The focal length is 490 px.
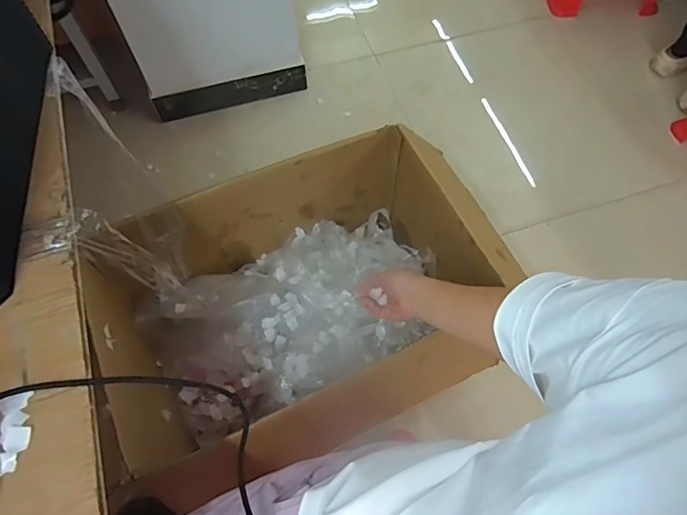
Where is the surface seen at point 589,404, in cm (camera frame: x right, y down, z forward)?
(12.5, 7.5, 24.5)

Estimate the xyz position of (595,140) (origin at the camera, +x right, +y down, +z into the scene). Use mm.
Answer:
(863, -400, 1611)

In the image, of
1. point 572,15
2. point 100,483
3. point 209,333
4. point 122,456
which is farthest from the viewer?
point 572,15

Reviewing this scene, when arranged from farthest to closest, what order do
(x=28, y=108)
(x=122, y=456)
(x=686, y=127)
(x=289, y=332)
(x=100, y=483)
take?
(x=686, y=127), (x=289, y=332), (x=122, y=456), (x=28, y=108), (x=100, y=483)

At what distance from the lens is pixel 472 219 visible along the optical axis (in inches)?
34.19

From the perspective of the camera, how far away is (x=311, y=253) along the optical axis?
1045 mm

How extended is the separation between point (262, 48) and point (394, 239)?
2.244 feet

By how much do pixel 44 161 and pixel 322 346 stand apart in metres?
0.551

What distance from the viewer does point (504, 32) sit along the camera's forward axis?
1.713m

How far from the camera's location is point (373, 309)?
2.354ft

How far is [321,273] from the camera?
0.974m

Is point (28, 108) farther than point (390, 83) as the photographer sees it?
No

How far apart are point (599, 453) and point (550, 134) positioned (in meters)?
1.750

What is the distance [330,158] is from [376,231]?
0.278 meters

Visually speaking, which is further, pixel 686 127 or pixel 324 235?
pixel 686 127

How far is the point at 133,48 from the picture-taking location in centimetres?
124.0

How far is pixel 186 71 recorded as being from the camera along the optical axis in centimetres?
133.9

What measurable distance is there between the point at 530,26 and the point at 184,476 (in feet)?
5.636

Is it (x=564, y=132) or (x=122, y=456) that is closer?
(x=122, y=456)

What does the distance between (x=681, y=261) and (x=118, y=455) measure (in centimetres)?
141.6

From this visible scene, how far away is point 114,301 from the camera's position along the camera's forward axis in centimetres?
84.6

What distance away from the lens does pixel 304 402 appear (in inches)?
28.30

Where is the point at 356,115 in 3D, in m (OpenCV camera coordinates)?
(0.040, -0.434, 1.461)
